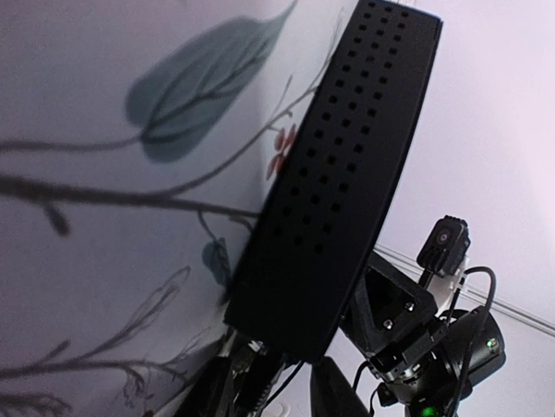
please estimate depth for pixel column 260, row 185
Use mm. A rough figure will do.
60 millimetres
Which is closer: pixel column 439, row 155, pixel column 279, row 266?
Pixel column 279, row 266
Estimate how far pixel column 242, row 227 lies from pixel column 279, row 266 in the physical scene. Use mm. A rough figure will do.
12 millimetres
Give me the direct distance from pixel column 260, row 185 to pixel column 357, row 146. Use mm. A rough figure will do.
24 millimetres
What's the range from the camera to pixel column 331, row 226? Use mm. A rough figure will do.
65 millimetres
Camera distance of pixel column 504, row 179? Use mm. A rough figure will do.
464 millimetres
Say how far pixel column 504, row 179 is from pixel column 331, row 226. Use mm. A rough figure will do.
565 millimetres
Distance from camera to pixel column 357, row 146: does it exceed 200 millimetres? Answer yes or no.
No
